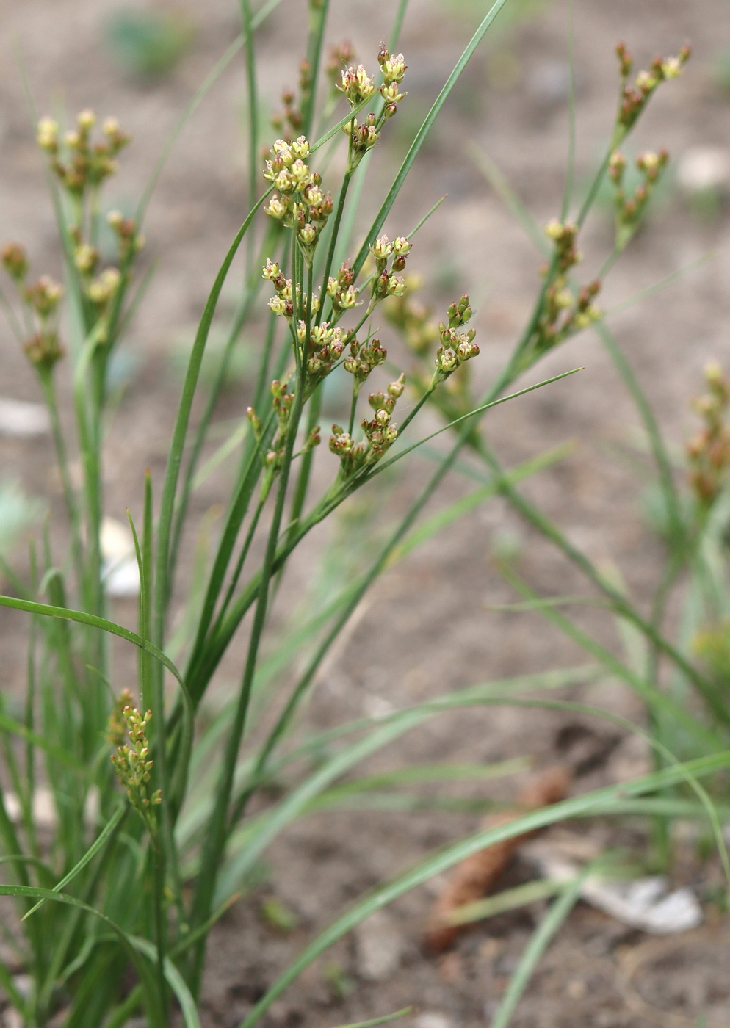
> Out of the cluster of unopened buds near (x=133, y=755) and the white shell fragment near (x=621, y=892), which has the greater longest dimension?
The white shell fragment
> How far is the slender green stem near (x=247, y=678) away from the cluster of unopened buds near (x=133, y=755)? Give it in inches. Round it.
1 inch
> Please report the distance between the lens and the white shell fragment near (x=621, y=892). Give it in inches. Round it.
14 inches
